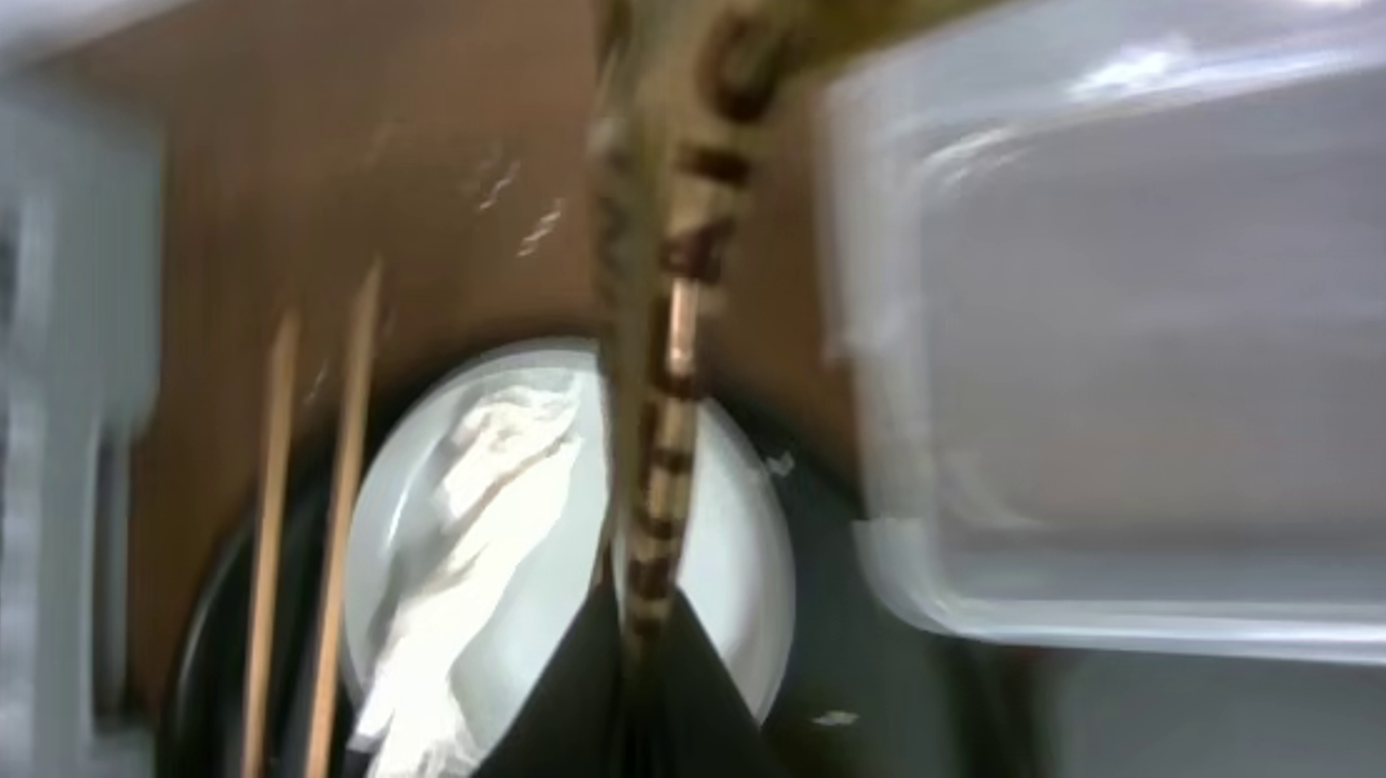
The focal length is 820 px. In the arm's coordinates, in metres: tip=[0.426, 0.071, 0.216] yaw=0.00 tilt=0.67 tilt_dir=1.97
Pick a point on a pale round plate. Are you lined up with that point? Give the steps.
Pale round plate: pixel (736, 579)
Where the gripper would land if it went straight down: (810, 520)
Offset right in the picture ≈ -0.027 m
Offset up in the picture ≈ -0.021 m
Picture right, in the arm's axes = (cos(yaw), sin(yaw)) = (cos(0.00), sin(0.00)) = (1.000, 0.000)
Picture up, in the arm's axes = (-sin(yaw), cos(yaw)) = (0.000, 1.000)
Move = offset right · picture right + offset up · picture up = -0.027 · (1.000, 0.000) + (-0.021) · (0.000, 1.000) = (-0.027, -0.021) m
Goal = tip + move = (0.426, 0.071) + (-0.027, -0.021) = (0.399, 0.050) m
Length of the move = √((-0.027)² + (-0.021)²) = 0.034 m
Lined up (within 0.02 m)? 0.034 ≥ 0.02, so no
